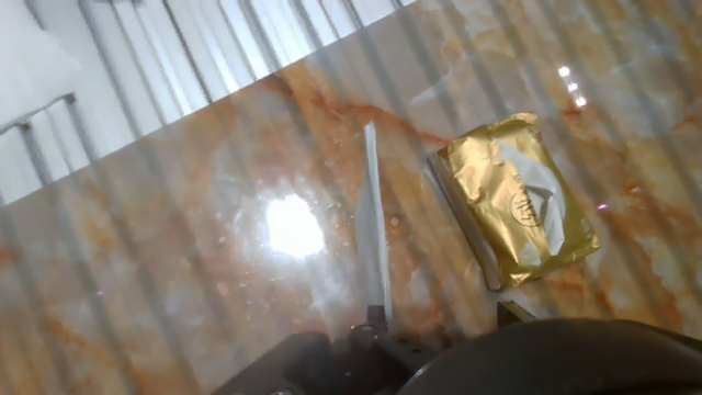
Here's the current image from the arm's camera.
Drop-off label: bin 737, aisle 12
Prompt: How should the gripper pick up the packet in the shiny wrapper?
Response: Gently, without tearing the foil

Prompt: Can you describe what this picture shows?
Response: A gold foil-wrapped packet lies on a glossy orange-brown marbled surface beside a thin pale upright strip, with dark gripper parts at the bottom edge and a ribbed white area in the upper left.

Prompt: How much is the distance from the spot @ <375, 244> to pixel <640, 49> in cm? A rough figure will do.
Response: 33

Prompt: How far off is the golden box @ <516, 201> from pixel <368, 226> in cm? A rough figure will do.
Response: 13

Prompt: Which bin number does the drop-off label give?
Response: Bin 737

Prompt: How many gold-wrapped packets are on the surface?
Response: One

Prompt: 64cm: is the spot @ <375, 244> farther than that from the camera?
Response: No

Prompt: I'd like to know the distance between pixel <159, 77> and pixel <203, 191>. (in cm) A rough figure will do.
Response: 12

